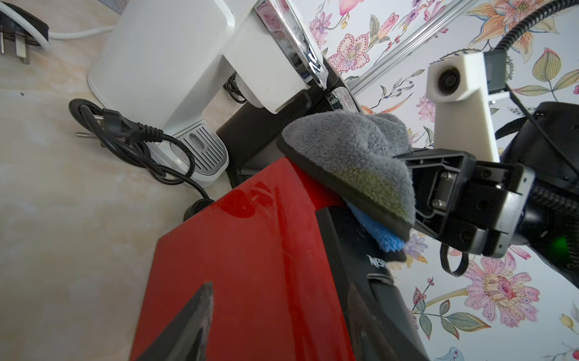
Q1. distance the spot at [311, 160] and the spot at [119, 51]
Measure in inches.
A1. 9.8 in

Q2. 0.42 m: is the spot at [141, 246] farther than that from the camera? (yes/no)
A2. no

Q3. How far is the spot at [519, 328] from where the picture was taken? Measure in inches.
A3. 21.0 in

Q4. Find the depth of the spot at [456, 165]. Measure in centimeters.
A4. 15.7 cm

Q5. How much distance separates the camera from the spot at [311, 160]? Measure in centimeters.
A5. 14.5 cm

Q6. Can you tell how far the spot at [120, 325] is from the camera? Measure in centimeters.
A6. 17.4 cm

